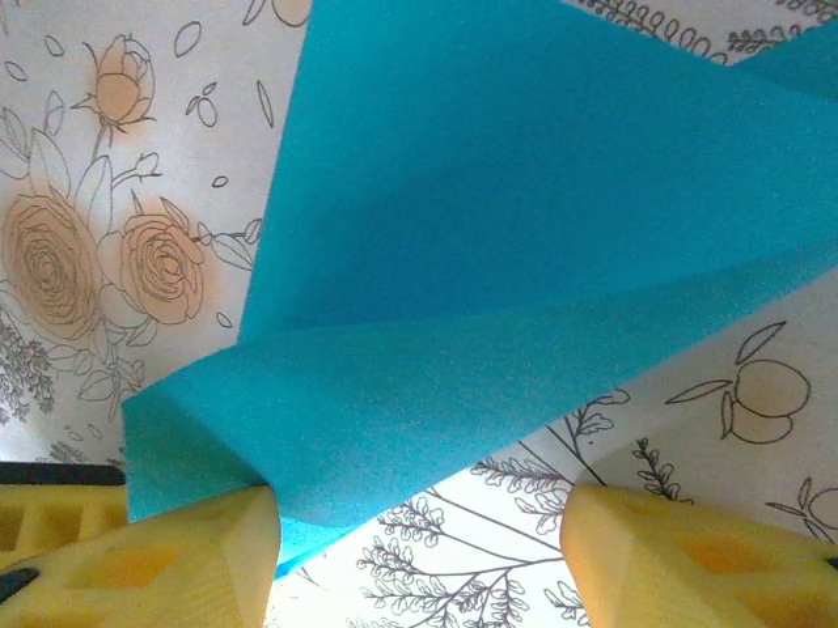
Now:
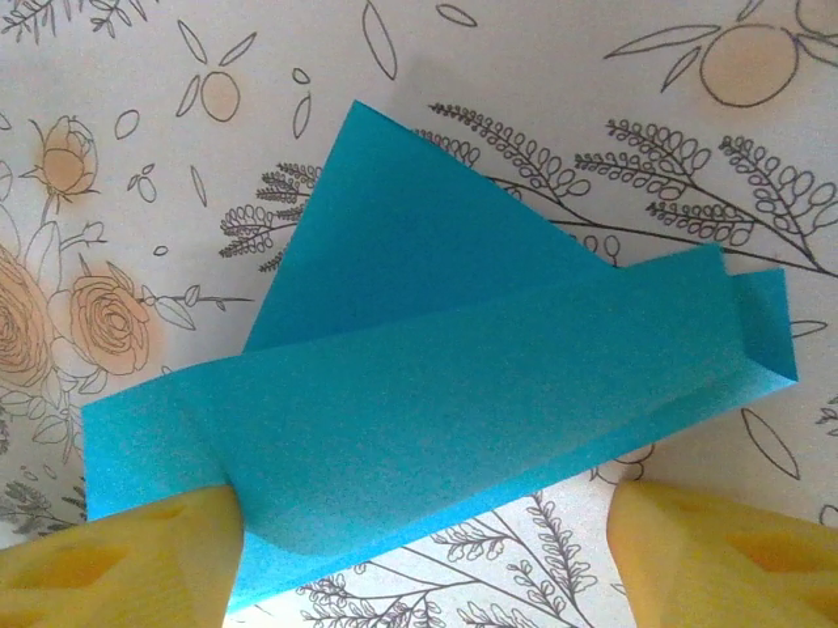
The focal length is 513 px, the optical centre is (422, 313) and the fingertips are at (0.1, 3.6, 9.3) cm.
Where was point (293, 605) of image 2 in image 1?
[351, 579]
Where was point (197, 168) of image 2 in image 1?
[263, 83]
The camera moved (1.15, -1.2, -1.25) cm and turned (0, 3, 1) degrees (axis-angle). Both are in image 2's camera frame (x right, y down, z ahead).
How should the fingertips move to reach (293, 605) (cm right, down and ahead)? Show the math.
Same point in image 1: (351, 579)
Lens distortion: small
Corrected for the turn = (351, 579) rotated by (0, -3, -1) degrees = (328, 583)
Disparity in x = 328 − 293 = 35 px
Pixels from centre = 328 − 422 = -94 px
Depth = (focal length × move right − pixels from centre × move ahead) ÷ disparity = (513 × 1.15 − (-94) × (-1.25)) ÷ 35 = (589.95 − 117.5) ÷ 35 = 472.45 ÷ 35 = 13.5 cm
Right of the camera = (x − centre x) × depth ÷ focal length = (293 − 422) × 13.5 ÷ 513 = -3.4 cm
Down from the camera = (y − centre y) × depth ÷ focal length = (605 − 313) × 13.5 ÷ 513 = 7.7 cm
From the fingertips = (right, down, depth) − fingertips = (-3.4, 7.7, 13.5) − (0.1, 3.6, 9.3) = (-3.5, 4.1, 4.2) cm
If I closed now, would that point be between the fingertips? no
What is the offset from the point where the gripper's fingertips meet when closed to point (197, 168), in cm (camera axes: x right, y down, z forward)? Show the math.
Same point in image 1: (263, 83)
Lens distortion: small
Corrected for the turn = (263, 83) rotated by (0, -3, -1) degrees = (229, 82)
Disparity in y = 82 − 168 = -86 px
Pixels from centre = 82 − 313 = -231 px
Depth = (focal length × move down − pixels from centre × move ahead) ÷ disparity = (513 × (-1.2) − (-231) × (-1.25)) ÷ (-86) = (-615.6 − 288.75) ÷ (-86) = -904.35 ÷ (-86) = 10.5 cm
Right of the camera = (x − centre x) × depth ÷ focal length = (197 − 422) × 10.5 ÷ 513 = -4.6 cm
Down from the camera = (y − centre y) × depth ÷ focal length = (168 − 313) × 10.5 ÷ 513 = -3.0 cm
From the fingertips = (right, down, depth) − fingertips = (-4.6, -3.0, 10.5) − (0.1, 3.6, 9.3) = (-4.7, -6.6, 1.2) cm
If I closed now, would that point be between the fingertips? no
